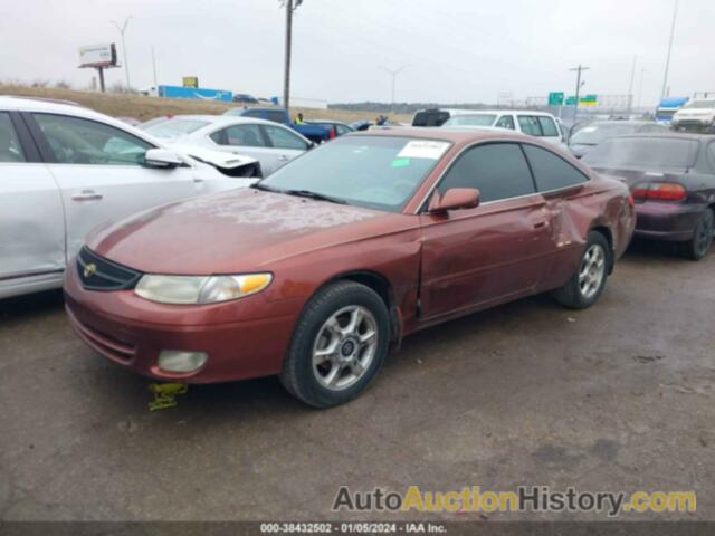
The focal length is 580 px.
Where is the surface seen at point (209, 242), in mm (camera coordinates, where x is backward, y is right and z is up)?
(-3045, -772, 131)

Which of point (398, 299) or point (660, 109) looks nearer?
point (398, 299)

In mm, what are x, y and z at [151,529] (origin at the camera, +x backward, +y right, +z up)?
(-2303, -813, -1033)

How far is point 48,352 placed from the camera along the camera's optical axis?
151 inches

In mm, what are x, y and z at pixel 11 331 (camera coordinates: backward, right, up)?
(-4145, -2454, -448)

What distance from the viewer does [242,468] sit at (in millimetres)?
2697

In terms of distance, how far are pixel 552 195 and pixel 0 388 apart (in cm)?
392

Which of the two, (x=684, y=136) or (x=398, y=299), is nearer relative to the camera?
(x=398, y=299)

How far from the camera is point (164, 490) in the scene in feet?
8.28

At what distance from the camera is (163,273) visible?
2.81 meters

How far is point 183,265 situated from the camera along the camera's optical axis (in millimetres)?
2832

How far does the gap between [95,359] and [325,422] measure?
5.37 ft

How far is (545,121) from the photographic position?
1393cm

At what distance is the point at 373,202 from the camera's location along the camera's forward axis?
363 cm

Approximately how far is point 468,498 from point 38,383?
252 cm

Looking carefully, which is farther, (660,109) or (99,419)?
(660,109)

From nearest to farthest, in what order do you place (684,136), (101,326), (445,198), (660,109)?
(101,326), (445,198), (684,136), (660,109)

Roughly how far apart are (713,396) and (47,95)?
4122 cm

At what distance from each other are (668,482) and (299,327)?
1875mm

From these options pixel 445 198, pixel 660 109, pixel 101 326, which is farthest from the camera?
pixel 660 109

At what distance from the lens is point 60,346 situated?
154 inches

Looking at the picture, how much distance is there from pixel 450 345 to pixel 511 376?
0.57 metres

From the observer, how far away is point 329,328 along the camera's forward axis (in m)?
3.12
